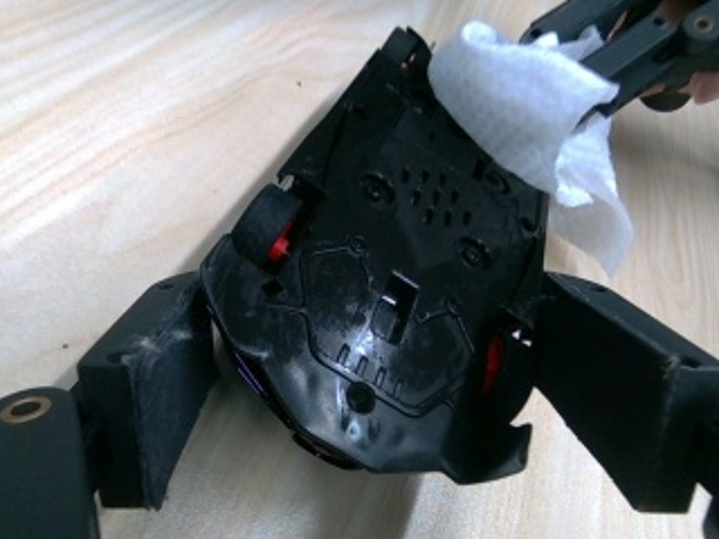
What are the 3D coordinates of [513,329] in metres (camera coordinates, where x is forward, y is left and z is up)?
(0.094, -0.029, -0.011)

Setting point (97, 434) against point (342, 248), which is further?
point (342, 248)

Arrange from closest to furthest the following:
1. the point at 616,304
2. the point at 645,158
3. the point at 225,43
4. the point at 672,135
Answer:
the point at 616,304, the point at 225,43, the point at 645,158, the point at 672,135

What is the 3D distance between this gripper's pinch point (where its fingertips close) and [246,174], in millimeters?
60

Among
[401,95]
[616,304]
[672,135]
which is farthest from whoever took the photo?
[672,135]

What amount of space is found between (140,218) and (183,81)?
0.059m

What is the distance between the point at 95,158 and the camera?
0.409 ft

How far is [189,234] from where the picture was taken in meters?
0.124

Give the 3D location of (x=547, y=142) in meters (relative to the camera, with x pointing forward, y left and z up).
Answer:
(0.121, -0.045, 0.031)

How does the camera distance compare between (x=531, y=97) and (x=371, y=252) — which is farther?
(x=531, y=97)

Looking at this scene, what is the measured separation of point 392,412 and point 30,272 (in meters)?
0.083

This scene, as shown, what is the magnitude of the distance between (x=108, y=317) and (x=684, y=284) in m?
0.223

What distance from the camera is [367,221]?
0.307 ft

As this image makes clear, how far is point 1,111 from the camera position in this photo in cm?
12.0

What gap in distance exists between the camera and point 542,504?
12.6 cm

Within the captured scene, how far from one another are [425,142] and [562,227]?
0.080 metres

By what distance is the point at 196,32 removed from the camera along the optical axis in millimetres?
171

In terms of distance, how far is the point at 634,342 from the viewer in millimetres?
73

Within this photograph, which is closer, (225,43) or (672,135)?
(225,43)

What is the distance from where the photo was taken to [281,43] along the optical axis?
18.9 centimetres

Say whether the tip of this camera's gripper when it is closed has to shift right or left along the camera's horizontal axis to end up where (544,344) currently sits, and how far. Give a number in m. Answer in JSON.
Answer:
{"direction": "right", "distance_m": 0.032}

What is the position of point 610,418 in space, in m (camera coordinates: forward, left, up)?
(0.078, -0.039, -0.023)

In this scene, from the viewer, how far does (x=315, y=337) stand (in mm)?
82

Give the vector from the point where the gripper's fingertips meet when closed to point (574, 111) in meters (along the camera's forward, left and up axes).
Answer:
(0.002, -0.047, 0.044)

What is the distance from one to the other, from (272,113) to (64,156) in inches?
2.67

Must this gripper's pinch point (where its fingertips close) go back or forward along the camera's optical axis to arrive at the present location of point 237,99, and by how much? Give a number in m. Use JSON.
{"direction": "forward", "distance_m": 0.046}

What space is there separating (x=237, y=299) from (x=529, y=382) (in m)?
0.056
